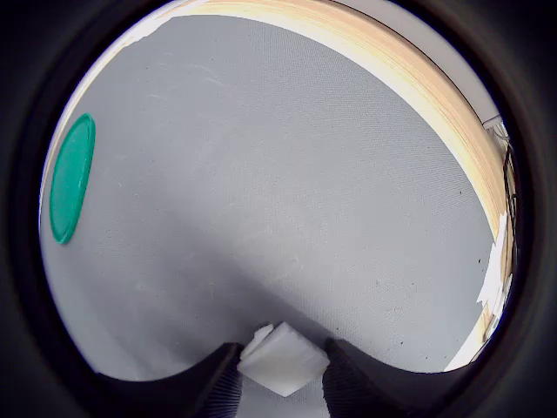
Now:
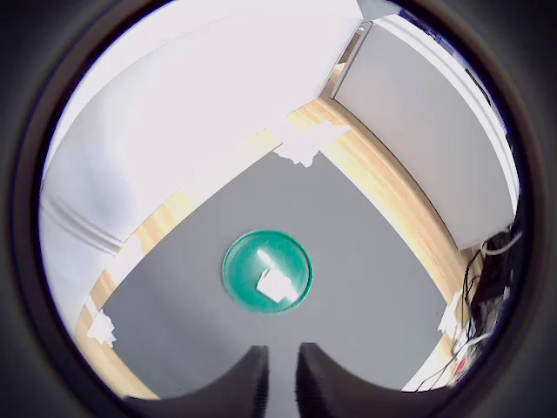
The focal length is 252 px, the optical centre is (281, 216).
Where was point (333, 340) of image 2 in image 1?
[134, 311]
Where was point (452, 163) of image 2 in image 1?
out of view
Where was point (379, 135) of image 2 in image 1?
out of view
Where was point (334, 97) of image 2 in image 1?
out of view
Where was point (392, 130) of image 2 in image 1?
out of view
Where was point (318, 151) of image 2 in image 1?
[172, 18]
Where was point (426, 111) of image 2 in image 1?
out of view
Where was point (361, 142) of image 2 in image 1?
out of view
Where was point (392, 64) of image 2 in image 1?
out of view
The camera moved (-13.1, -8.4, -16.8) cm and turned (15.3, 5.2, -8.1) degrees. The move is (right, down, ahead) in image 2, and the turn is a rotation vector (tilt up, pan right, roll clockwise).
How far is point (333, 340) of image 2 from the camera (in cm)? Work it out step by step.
In image 1: (134, 311)
Lens distortion: too large to triangulate
Depth ~ 22.5 cm
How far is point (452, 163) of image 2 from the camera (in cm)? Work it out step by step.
In image 1: out of view, so can't triangulate
Depth ~ 22.5 cm
